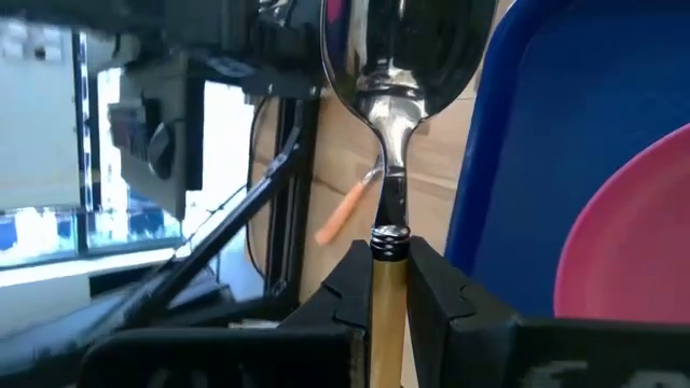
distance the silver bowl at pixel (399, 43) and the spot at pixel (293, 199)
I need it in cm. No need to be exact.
43
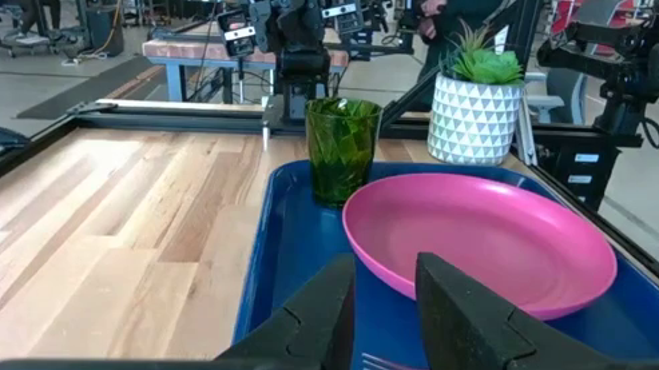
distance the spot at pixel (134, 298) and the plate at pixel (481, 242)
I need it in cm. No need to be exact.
33
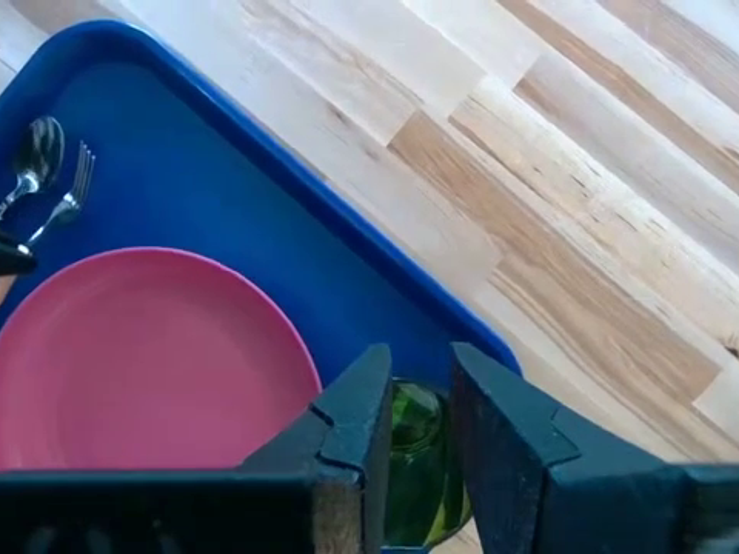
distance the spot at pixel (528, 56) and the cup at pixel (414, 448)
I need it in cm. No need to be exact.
30
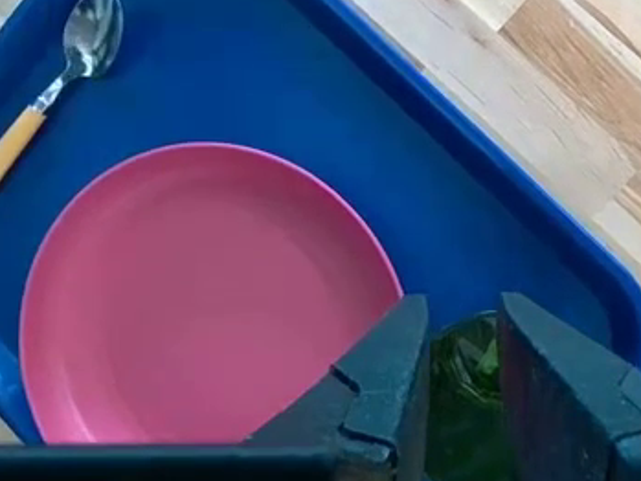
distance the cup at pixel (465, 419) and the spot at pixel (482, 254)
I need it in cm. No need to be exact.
10
